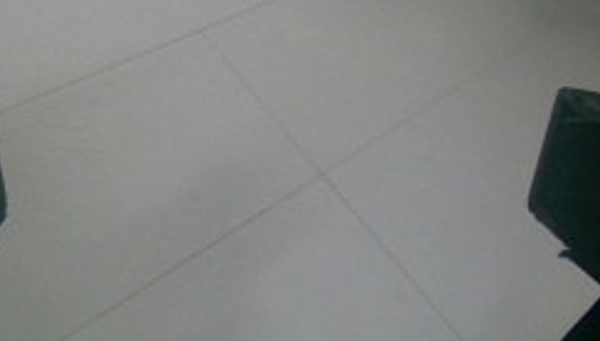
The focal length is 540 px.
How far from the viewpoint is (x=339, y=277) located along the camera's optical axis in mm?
211

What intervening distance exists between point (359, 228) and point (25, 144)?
138 mm

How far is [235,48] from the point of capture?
0.253 m

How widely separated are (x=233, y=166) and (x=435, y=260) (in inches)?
3.58

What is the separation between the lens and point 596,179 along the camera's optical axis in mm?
78

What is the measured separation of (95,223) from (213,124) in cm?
6.6

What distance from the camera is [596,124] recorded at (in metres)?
0.078

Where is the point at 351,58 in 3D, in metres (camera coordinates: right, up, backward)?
(0.025, 0.056, -0.271)

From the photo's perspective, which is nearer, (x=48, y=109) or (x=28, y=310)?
(x=28, y=310)

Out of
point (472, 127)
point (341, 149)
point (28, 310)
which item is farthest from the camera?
point (472, 127)

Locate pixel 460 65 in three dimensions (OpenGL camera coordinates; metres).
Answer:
(0.082, 0.055, -0.290)

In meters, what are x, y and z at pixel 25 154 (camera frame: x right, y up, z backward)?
(-0.106, 0.006, -0.196)

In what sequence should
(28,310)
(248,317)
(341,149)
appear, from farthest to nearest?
(341,149)
(248,317)
(28,310)

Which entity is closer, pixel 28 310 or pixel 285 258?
pixel 28 310

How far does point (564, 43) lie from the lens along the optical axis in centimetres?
32.4

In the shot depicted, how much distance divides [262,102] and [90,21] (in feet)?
0.292

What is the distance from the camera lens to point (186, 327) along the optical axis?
184 millimetres

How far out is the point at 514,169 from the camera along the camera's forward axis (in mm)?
265

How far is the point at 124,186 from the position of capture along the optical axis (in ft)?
0.663

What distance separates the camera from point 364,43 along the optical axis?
0.279 m

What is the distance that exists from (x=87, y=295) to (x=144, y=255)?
0.024m

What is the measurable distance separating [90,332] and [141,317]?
18 millimetres

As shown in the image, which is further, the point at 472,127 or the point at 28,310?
the point at 472,127
